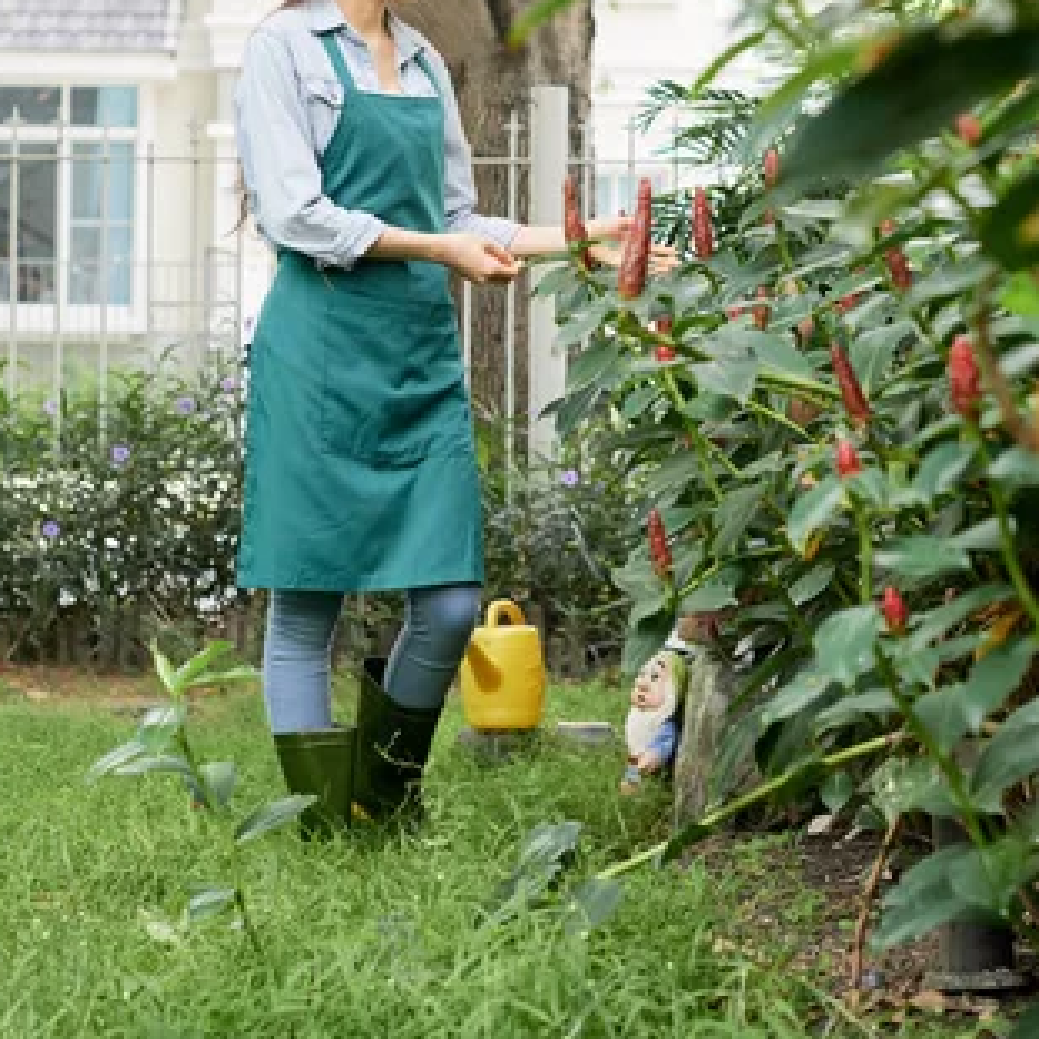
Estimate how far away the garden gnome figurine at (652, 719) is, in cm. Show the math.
Opposite edges: (665, 643), (645, 780)
Actual span: about 22.2 cm
Span in pixels = sqrt((665 - 645)^2 + (780 - 643)^2) = 138 px
Focal length: about 2700 px
Depth = focal length * actual span / span in pixels = 2700 * 22.2 / 138 = 434.3 cm
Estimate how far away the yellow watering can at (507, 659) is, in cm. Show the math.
Opposite edges: (502, 599), (502, 735)
Actual span: about 24.9 cm
Span in pixels = 735 - 599 = 136 px
Depth = focal length * actual span / span in pixels = 2700 * 24.9 / 136 = 494.3 cm
